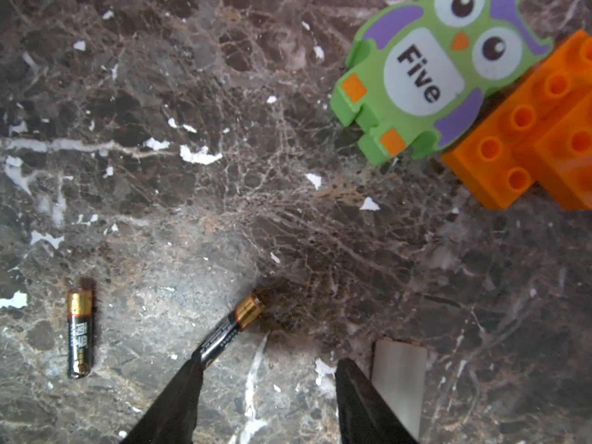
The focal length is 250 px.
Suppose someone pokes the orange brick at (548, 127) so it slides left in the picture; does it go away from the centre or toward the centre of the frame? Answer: Toward the centre.
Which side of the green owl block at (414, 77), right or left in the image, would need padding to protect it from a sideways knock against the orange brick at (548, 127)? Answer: Right.
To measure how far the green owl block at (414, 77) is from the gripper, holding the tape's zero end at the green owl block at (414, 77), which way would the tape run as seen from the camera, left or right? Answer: Left.
